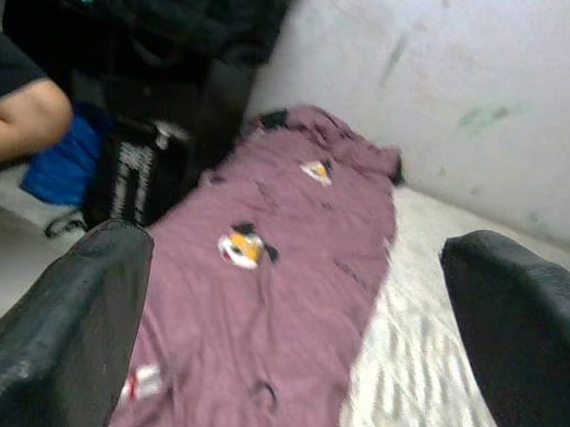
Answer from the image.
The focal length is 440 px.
**How much further away from here is point (208, 217) than point (501, 406)? Give it in cm.**
approx. 77.4 cm

**What is the depth value of point (537, 329)? Give it in cm.**
approx. 7.0 cm

**Tell me whether point (193, 367) is closer to the camera than point (346, 249).**
yes

